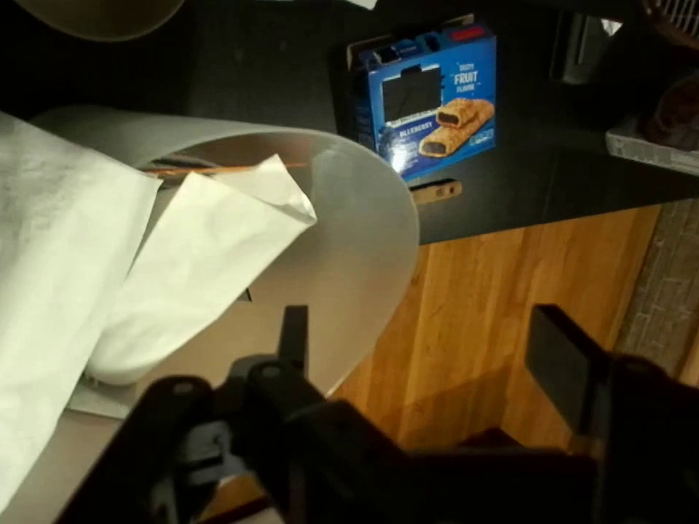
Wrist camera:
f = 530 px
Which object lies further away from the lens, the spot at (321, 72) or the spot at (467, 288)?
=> spot at (467, 288)
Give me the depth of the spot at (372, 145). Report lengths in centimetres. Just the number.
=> 64.9
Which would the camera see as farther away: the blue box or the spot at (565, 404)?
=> blue box
